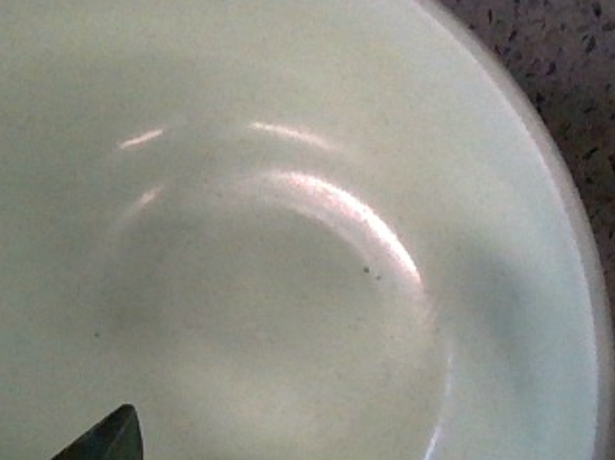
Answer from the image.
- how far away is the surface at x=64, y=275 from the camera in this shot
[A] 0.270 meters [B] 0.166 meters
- B
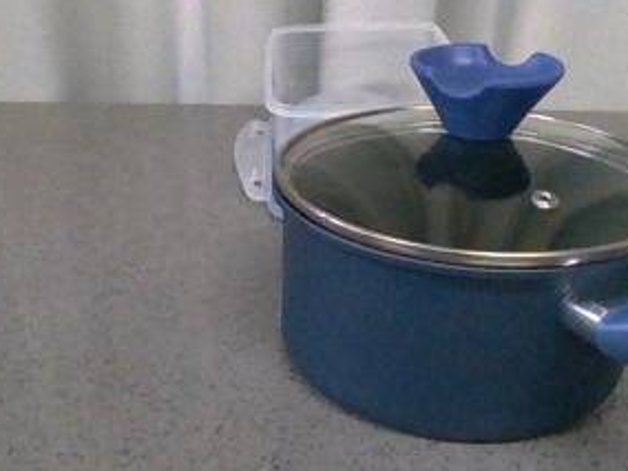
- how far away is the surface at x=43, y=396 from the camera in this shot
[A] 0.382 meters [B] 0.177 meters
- A
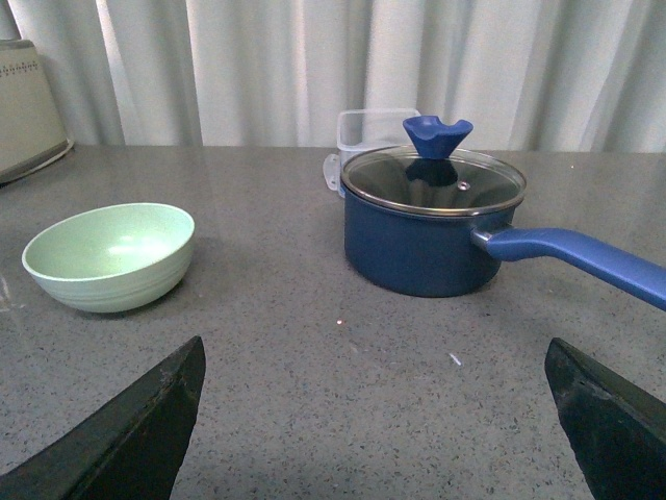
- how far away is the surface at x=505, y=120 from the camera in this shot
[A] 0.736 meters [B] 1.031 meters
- A
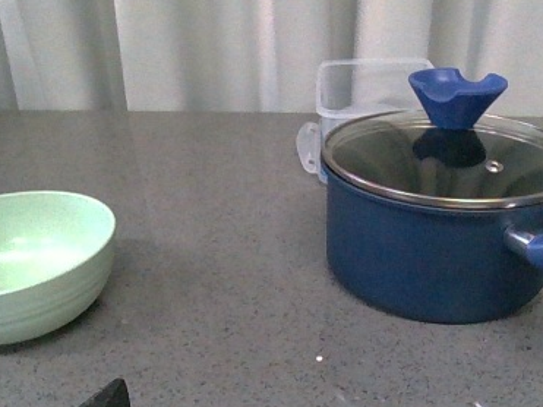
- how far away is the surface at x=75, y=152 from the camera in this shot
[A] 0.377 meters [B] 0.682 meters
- B
